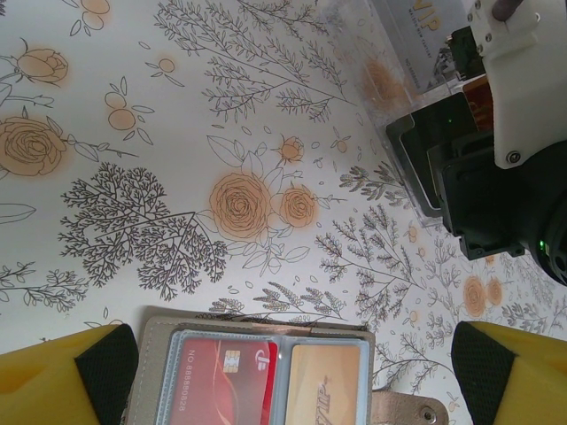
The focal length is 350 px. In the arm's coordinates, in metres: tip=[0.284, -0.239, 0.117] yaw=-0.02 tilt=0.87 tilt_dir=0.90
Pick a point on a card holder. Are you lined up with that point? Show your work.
Card holder: pixel (394, 403)
Going straight down, the gripper lands at: (178, 314)
Error right in the picture: about 0.155 m
Error up in the picture: about -0.070 m
Picture right, in the arm's axes = (cos(yaw), sin(yaw)) = (cos(-0.02), sin(-0.02)) = (1.000, -0.020)
Picture up, in the arm's axes = (-sin(yaw), cos(yaw)) = (0.020, 1.000)
Move = error right * picture right + error up * picture up = 0.155 * (1.000, -0.020) + (-0.070) * (0.020, 1.000) = (0.154, -0.073) m
New position = tip + move = (0.284, -0.239) + (0.154, -0.073) = (0.438, -0.312) m
Length of the move = sqrt(0.154^2 + (-0.073)^2) = 0.170 m
Lined up (within 0.02 m)? 0.170 >= 0.02, so no
